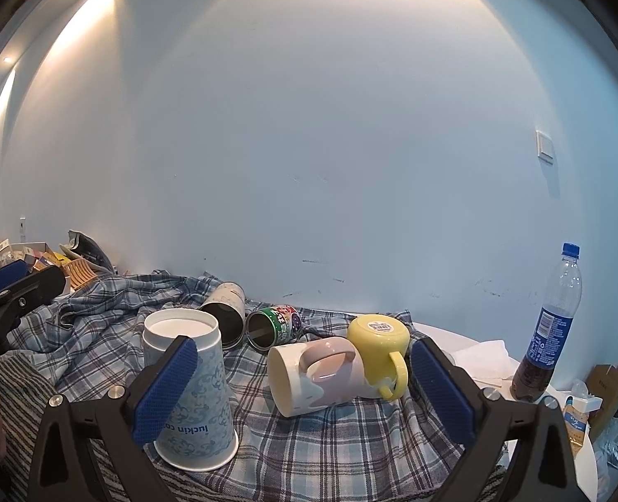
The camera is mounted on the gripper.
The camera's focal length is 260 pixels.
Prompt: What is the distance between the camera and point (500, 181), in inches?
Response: 20.6 in

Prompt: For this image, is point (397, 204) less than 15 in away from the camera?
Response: No

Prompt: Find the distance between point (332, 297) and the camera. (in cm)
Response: 59.6 cm

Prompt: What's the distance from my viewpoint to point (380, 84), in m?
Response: 0.510 m

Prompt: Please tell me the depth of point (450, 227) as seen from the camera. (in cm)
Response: 55.3 cm

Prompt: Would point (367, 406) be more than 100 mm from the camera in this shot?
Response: Yes

